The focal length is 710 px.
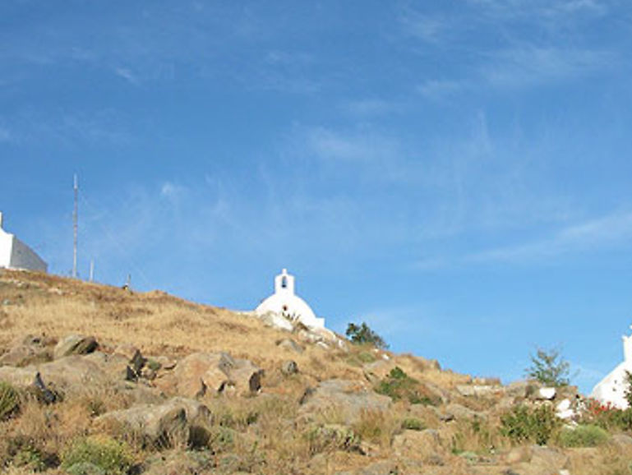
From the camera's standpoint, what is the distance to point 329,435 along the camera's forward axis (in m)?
11.8

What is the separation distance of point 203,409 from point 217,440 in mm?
1096

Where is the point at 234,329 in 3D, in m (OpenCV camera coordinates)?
(-3.43, 3.92, 30.15)

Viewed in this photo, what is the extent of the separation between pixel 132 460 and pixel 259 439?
9.06ft

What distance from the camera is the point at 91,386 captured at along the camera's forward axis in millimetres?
13125

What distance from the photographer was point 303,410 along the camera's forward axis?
14731mm

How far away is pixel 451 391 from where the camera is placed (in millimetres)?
24548

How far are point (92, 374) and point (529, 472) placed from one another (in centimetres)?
864

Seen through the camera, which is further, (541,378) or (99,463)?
(541,378)

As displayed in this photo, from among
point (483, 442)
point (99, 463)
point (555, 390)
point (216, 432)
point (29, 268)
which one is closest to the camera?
point (99, 463)

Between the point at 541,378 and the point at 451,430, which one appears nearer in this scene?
the point at 451,430

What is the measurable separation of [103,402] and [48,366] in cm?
304

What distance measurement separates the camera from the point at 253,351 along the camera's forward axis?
25.1m

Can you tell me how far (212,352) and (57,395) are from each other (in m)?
6.57

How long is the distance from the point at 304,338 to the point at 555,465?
22.6m

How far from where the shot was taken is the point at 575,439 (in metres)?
13.8

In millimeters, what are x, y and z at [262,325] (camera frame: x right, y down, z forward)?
(-2490, 4149, 33321)

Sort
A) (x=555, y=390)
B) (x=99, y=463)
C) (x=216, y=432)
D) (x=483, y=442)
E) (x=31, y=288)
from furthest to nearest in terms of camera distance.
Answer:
(x=31, y=288) > (x=555, y=390) > (x=483, y=442) > (x=216, y=432) > (x=99, y=463)

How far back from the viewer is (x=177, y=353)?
2079 cm

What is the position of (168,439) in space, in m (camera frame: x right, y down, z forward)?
(-2.11, 2.91, 10.27)

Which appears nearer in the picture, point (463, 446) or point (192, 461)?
point (192, 461)

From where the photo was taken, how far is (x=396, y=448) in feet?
40.5

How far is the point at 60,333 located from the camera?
926 inches
